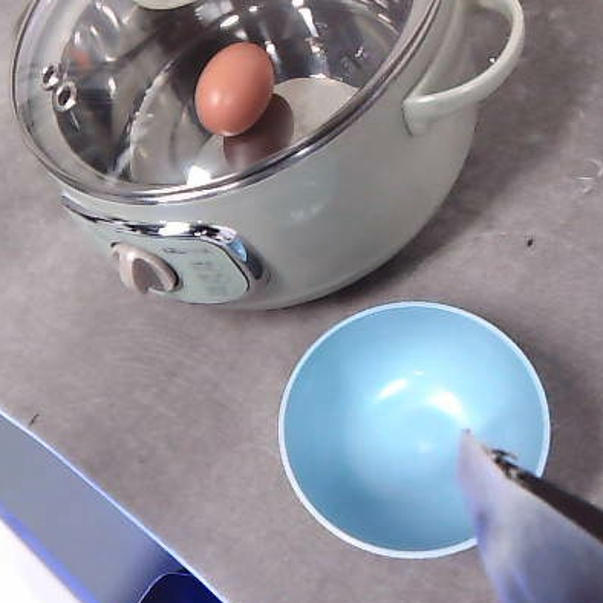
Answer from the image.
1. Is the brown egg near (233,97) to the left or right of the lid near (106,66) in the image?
Right.
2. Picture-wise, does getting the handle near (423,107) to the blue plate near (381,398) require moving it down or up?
Down.
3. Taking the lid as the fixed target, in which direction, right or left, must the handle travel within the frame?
Left.
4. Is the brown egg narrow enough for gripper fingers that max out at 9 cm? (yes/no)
Yes.
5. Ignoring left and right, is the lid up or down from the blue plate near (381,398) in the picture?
Up.
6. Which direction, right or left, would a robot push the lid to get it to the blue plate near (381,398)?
Right.
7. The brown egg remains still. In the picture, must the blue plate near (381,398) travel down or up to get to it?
Up.
